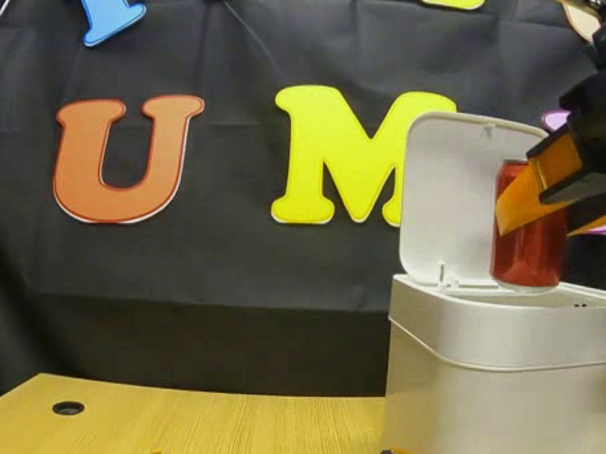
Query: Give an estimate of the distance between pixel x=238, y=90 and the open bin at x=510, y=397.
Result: 76 cm.
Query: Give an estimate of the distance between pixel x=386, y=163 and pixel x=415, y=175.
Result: 38 cm.
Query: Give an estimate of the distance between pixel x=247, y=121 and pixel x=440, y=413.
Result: 68 cm.
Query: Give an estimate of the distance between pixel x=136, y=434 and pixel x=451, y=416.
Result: 43 cm.
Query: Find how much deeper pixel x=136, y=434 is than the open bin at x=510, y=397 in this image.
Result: 24 cm.
